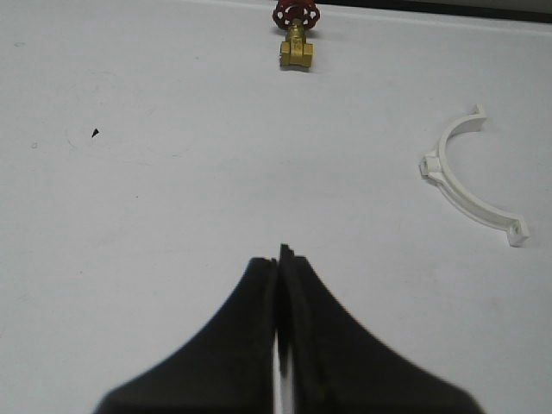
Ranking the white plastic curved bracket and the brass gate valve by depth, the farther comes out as the brass gate valve.
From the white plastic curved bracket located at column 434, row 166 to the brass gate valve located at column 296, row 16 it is 22.7 centimeters.
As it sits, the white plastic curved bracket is 1.9 centimeters tall.
